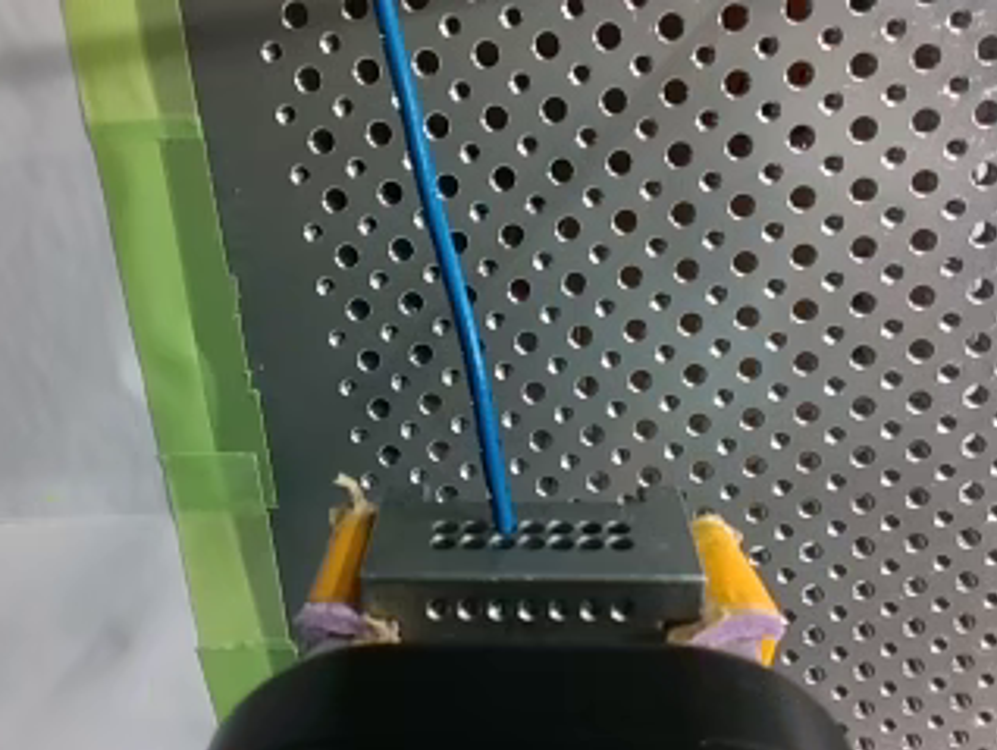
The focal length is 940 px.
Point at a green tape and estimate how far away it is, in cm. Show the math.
Position in the image: (189, 362)
Endpoints: (138, 360), (239, 340)
Size in the image = √((239 - 138)² + (360 - 340)²) = 103 px
Actual size ≈ 3.9 cm
Distance from the camera = focal length · actual size / size in the image = 940 · 3.9 / 103 = 35.6 cm
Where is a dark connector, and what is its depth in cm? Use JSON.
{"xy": [528, 575], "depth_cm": 10.6}
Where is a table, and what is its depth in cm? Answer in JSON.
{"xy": [870, 315], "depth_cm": 32.3}
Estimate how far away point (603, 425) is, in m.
0.344
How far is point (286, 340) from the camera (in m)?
0.338
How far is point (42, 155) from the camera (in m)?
0.319
